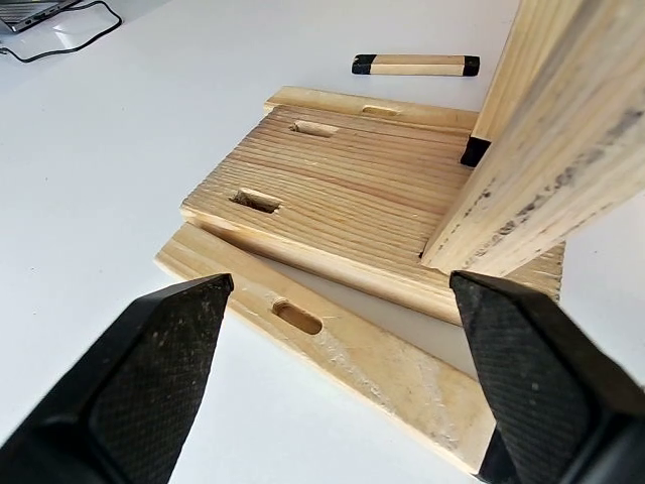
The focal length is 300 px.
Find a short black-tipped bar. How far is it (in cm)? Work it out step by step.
Pixel: (415, 65)
Opposite edges: (352, 64), (479, 66)
Apparent span = sqrt((479 - 352)**2 + (66 - 64)**2) = 127 px
Actual span ~ 12.3 cm
Distance from the camera = focal length * actual span / apparent span = 300 * 12.3 / 127 = 29.1 cm
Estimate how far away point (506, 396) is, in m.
0.069
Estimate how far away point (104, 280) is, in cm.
21.2
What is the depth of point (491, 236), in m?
0.109
